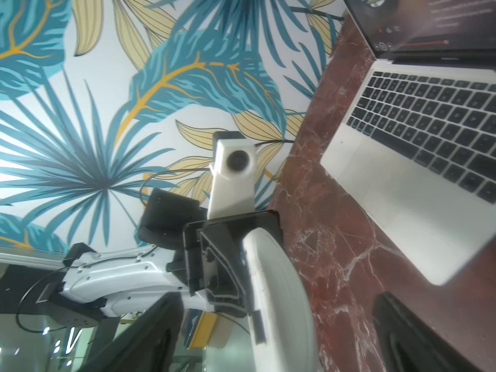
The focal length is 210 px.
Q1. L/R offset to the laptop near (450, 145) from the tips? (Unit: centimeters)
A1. right: 20.2 cm

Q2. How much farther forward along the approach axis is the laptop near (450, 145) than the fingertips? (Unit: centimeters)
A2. 17.6 cm

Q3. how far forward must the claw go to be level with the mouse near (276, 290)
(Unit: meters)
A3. 0.017 m

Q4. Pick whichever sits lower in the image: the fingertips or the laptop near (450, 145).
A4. the fingertips

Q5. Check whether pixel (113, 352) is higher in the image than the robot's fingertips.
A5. no

